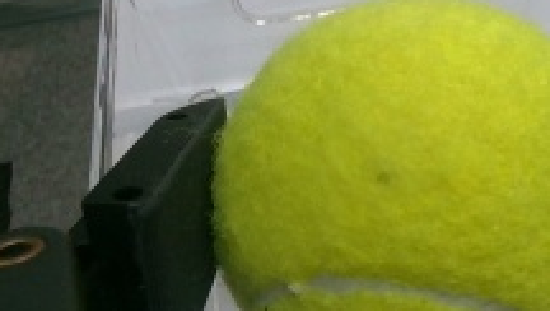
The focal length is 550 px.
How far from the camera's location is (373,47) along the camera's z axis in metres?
0.064

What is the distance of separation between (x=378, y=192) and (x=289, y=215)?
0.44 inches

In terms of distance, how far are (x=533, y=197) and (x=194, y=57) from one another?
0.209 metres

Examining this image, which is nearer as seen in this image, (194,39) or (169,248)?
(169,248)

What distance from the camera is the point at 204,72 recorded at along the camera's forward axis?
9.89 inches

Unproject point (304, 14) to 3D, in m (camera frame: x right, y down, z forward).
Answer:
(0.015, -0.065, 0.259)

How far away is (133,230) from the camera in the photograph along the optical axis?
74 mm

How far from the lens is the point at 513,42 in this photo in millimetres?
64

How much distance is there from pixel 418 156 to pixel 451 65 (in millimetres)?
12

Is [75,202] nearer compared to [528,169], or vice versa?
[528,169]

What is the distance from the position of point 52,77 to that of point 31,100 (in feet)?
0.201

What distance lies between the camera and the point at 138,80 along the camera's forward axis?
251 millimetres

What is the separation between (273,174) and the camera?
2.57 inches

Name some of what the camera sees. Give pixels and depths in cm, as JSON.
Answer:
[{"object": "tennis ball", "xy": [423, 200], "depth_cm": 5.6}]

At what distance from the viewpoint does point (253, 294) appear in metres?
0.069

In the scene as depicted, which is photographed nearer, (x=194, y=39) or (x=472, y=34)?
(x=472, y=34)

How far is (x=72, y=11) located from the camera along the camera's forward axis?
1.283 meters

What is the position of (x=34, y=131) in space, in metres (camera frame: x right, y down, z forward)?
(-0.440, -0.043, 1.135)
